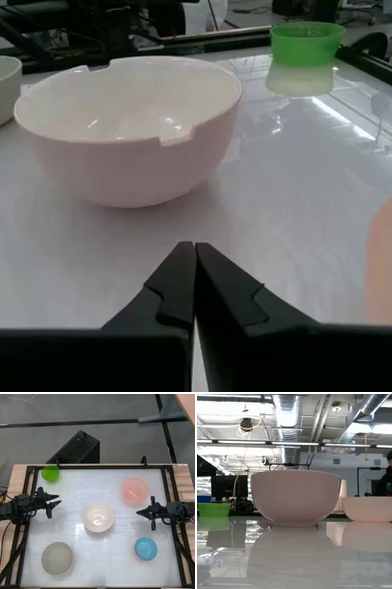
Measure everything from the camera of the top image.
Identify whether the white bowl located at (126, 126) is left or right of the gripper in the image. left
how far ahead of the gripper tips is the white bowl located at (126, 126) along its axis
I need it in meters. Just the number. 0.289
